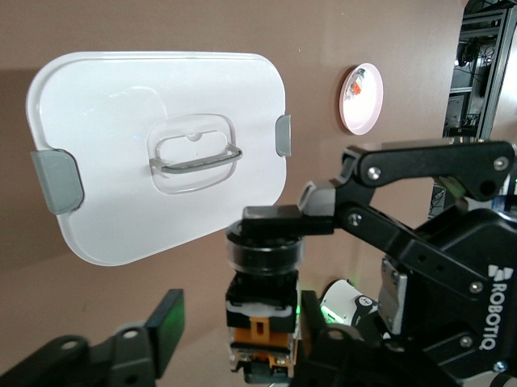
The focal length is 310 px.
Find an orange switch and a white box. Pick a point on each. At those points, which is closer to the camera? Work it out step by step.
Orange switch: pixel (261, 310), depth ~ 13.1 cm
White box: pixel (153, 145), depth ~ 36.7 cm
Depths: 13.1 < 36.7
Closer: orange switch
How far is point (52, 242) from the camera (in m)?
0.458
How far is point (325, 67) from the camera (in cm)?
73.5
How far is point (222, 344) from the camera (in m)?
0.744
